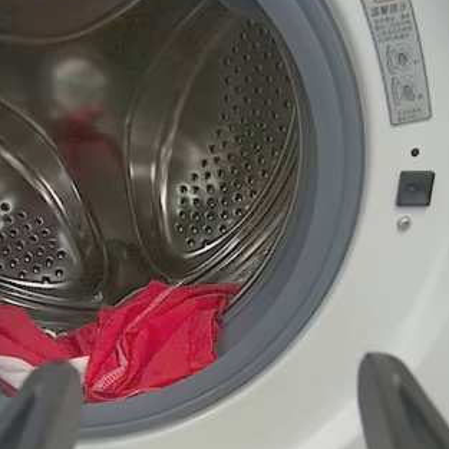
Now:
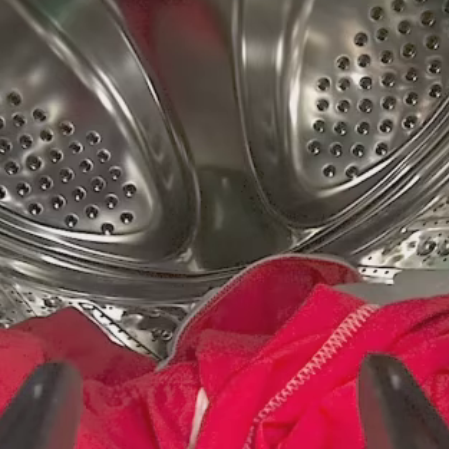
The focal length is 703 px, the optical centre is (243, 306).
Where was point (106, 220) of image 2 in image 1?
[45, 274]
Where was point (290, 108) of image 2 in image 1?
[162, 202]
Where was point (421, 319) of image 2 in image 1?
[194, 292]
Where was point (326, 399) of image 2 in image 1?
[153, 320]
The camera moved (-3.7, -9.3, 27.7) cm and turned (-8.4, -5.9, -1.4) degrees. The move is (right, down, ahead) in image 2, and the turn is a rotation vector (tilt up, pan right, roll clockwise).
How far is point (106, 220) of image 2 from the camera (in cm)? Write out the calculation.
Match in image 1: (45, 274)
Lens distortion: small
With the camera's turn undone = (45, 274) rotated by (8.4, 5.9, 1.4) degrees = (121, 167)
Shift in y = 167 - 220 = -53 px
Pixels from centre = 167 - 306 = -139 px
Depth = (focal length · move down - pixels from centre · move ahead) / shift = (703 · (-9.3) - (-139) · 27.7) / (-53) = (-6537.9 - (-3850.3)) / (-53) = -2687.6 / (-53) = 50.7 cm
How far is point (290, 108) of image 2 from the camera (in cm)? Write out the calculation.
Match in image 1: (162, 202)
Lens distortion: small
With the camera's turn undone = (162, 202) rotated by (8.4, 5.9, 1.4) degrees = (237, 93)
Shift in x = 237 - 290 = -53 px
Pixels from centre = 237 - 243 = -6 px
Depth = (focal length · move right - pixels from centre · move ahead) / shift = (703 · (-3.7) - (-6) · 27.7) / (-53) = (-2601.1 - (-166.2)) / (-53) = -2434.9 / (-53) = 45.9 cm
